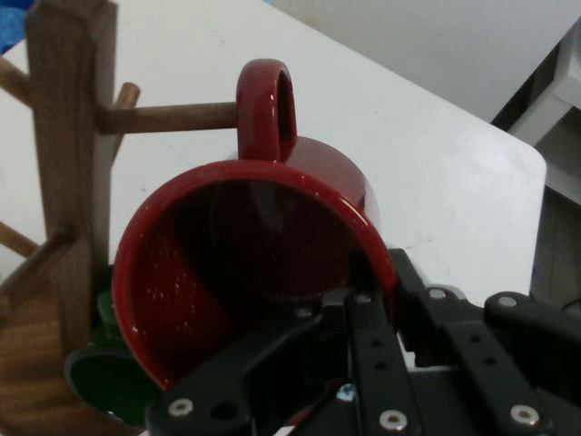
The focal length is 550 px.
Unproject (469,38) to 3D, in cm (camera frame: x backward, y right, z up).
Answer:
(-112.6, 36.3, 36.4)

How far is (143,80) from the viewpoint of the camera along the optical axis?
23.97 inches

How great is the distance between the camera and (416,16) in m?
1.110

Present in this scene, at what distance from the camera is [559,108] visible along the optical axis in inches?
48.71

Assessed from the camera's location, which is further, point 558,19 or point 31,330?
point 558,19

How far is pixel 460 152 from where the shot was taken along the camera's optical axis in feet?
2.359

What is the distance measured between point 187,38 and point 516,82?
31.43 inches

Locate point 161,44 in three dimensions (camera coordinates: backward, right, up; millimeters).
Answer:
(-655, -154, 205)

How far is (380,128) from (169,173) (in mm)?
287

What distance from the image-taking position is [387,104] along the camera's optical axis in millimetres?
728

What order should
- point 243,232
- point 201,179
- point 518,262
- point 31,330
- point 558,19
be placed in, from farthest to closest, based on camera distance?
1. point 558,19
2. point 518,262
3. point 31,330
4. point 243,232
5. point 201,179

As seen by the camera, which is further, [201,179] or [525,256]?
[525,256]

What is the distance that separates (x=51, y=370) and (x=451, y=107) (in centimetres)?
60.6

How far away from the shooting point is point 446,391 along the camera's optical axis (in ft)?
0.373

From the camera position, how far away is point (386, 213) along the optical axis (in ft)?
2.014

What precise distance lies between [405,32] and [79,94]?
1.050 m

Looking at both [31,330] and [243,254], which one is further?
[31,330]

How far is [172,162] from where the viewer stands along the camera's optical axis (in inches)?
21.70

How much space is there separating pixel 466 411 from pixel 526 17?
1.132 m

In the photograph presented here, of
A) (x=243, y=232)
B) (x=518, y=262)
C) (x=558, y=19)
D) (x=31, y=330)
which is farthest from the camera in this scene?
(x=558, y=19)

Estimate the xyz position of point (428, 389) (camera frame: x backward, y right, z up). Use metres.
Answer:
(-0.115, 0.028, -0.036)

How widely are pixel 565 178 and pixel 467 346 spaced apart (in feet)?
5.372

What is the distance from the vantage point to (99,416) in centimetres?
36.8
